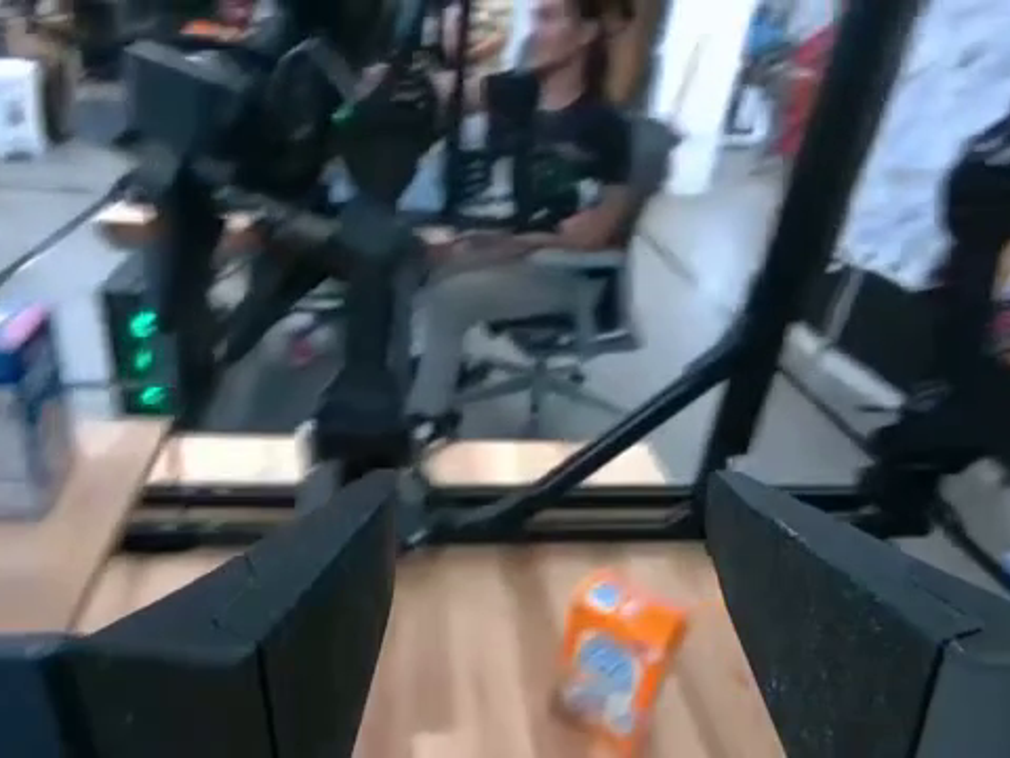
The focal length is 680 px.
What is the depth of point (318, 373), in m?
2.325
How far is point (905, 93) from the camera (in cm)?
313.2
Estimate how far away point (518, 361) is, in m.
2.558
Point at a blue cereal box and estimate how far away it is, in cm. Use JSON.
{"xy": [3, 369], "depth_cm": 39.8}
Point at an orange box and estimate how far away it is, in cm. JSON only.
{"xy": [625, 628], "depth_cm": 46.1}
